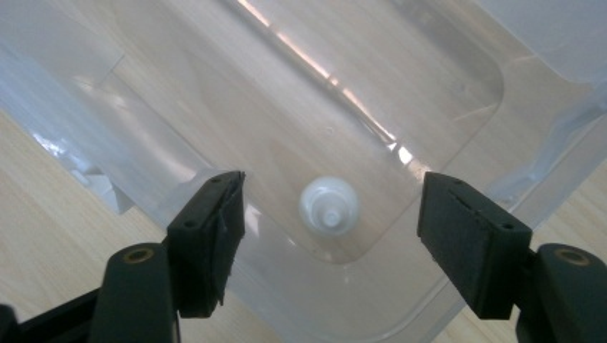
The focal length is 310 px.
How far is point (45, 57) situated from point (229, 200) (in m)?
0.225

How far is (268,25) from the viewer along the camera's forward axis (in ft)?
0.686

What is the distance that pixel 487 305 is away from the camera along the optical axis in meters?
0.071

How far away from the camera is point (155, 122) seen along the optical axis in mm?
213

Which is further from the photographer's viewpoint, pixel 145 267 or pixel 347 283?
pixel 347 283

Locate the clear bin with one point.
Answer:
[460,93]

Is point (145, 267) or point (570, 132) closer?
point (145, 267)

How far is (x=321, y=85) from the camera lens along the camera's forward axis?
208mm

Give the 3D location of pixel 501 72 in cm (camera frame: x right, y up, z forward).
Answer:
(13.1, 6.5, 20.3)

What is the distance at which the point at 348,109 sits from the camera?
0.680ft

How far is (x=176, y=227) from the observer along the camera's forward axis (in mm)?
68

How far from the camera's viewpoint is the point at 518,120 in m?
0.203

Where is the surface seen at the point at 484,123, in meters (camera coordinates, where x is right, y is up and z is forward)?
(0.120, 0.031, 0.204)

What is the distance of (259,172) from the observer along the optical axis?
0.210 metres

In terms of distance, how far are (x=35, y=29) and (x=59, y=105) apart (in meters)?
0.154

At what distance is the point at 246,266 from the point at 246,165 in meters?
0.069

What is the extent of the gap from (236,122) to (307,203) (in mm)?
73
